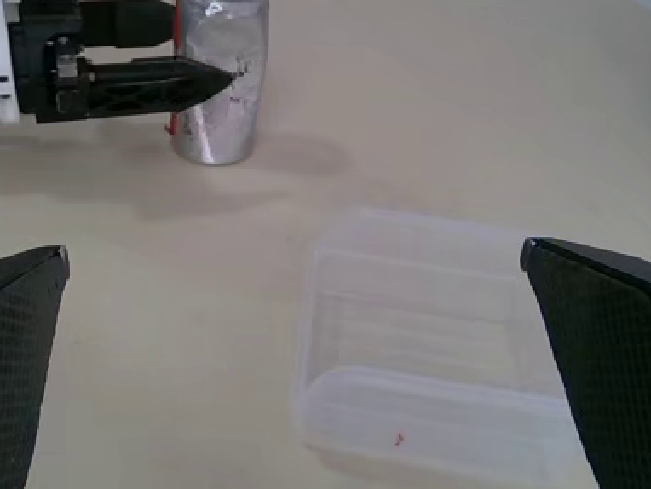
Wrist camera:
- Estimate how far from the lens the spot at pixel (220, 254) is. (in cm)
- Looks like 31.7 centimeters.
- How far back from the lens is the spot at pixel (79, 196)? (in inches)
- Estimated at 13.1 inches.
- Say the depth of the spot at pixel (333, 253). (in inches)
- Looks like 12.7 inches.
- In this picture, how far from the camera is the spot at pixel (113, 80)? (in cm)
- 30.5 centimeters from the camera.
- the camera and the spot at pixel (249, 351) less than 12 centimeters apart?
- no
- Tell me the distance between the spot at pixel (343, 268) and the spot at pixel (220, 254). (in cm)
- It's about 5.8 centimeters.
